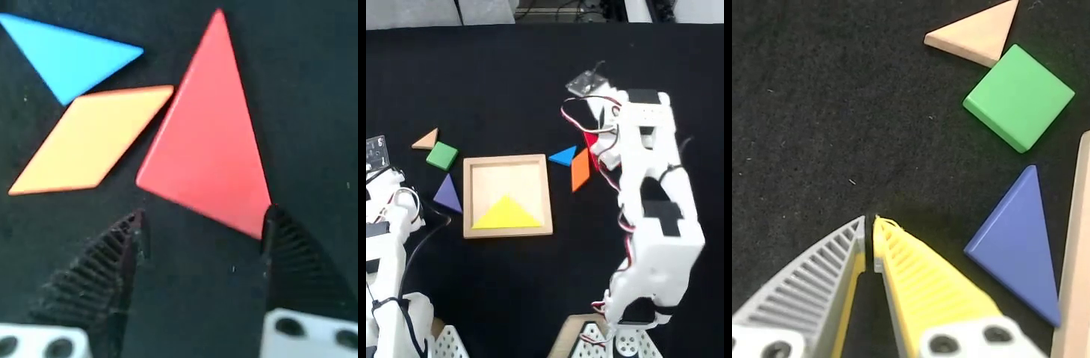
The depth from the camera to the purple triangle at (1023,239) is 14.0cm.
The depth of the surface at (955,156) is 14.9cm.
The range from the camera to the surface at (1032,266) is 13.9cm.
